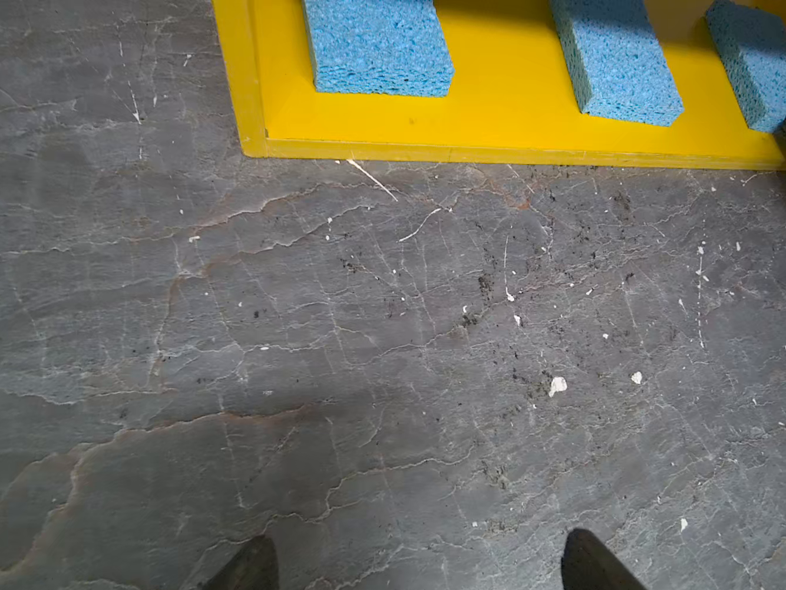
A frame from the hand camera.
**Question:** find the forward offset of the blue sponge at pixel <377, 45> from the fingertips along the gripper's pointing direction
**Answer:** Around 19.3 cm.

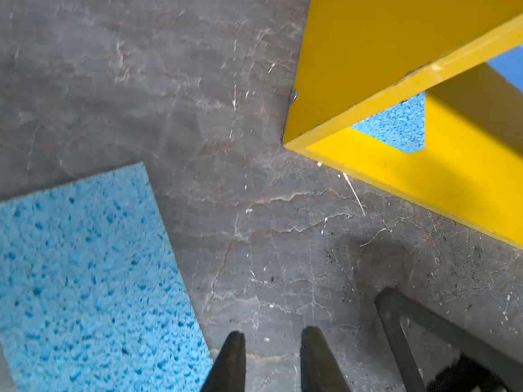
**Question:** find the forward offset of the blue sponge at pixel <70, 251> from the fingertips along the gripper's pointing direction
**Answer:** Around 5.2 cm.

